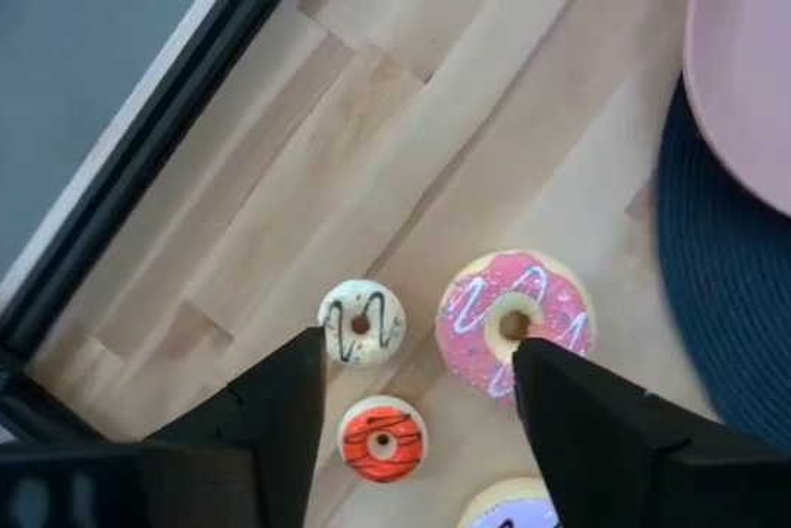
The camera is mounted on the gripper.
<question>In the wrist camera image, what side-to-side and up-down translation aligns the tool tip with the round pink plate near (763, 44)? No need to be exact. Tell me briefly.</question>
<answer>Correction is 19 cm to the right and 8 cm up.</answer>
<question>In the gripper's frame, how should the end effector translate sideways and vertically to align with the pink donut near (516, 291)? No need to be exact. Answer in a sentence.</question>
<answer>Move the gripper 6 cm to the right and 4 cm down.</answer>
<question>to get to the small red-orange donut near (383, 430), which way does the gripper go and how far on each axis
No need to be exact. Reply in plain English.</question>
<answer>Approximately 1 cm to the left, 12 cm down and 12 cm forward.</answer>
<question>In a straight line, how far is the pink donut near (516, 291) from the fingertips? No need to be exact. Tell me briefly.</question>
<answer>That's about 15 cm.</answer>
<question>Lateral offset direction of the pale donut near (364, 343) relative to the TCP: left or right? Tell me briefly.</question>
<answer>The answer is left.</answer>
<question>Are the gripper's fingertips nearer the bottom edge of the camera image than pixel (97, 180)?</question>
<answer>Yes.</answer>
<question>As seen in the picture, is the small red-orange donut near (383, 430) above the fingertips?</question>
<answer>No.</answer>
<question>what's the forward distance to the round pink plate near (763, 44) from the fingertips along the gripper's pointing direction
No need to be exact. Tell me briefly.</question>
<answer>Estimated 17 cm.</answer>
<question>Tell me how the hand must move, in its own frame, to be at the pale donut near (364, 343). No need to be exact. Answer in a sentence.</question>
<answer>Shift 2 cm to the left, 7 cm down and 13 cm forward.</answer>
